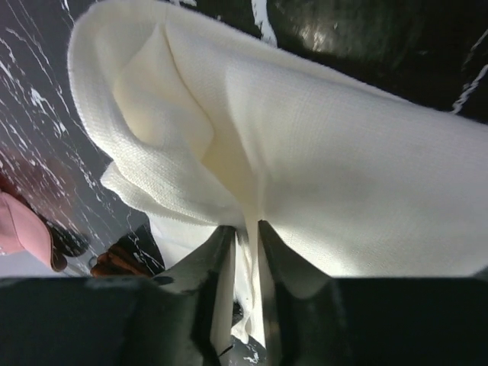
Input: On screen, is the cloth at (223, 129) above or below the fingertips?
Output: above
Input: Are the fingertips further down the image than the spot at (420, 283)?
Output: no
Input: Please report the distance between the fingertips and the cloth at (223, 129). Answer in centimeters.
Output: 4.9
